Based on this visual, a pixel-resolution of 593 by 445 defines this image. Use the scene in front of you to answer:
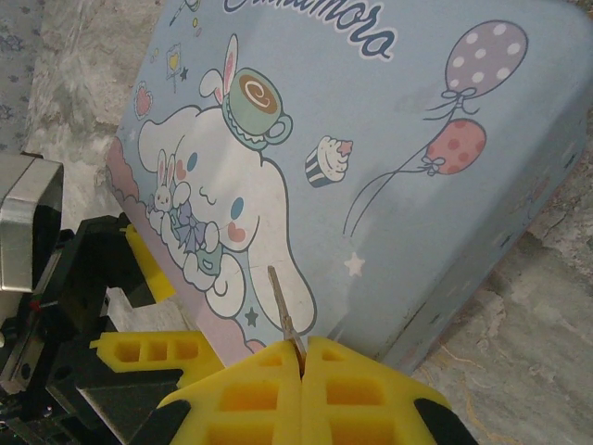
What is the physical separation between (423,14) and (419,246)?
0.056 metres

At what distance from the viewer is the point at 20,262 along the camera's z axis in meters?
0.131

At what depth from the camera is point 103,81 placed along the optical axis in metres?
0.393

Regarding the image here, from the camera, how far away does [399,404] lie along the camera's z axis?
0.203ft

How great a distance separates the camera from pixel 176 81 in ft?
0.512

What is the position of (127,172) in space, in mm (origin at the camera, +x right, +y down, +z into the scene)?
(-84, -25, 178)

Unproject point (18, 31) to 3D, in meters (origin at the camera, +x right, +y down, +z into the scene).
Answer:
(-0.465, -0.319, 0.599)

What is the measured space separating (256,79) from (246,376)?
95mm

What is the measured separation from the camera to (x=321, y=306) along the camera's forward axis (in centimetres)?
9.9

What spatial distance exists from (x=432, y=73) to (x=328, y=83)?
0.030 metres

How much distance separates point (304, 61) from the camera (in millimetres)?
110

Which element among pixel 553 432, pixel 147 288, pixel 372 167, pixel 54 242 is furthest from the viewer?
pixel 147 288

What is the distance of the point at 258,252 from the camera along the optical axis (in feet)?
0.381

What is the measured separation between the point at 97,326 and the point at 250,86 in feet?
0.485

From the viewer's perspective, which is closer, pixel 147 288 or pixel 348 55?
pixel 348 55

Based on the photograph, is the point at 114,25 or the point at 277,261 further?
the point at 114,25

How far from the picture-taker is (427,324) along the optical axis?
0.107m

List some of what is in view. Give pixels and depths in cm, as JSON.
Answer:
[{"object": "key", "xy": [283, 311], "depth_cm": 10.4}]
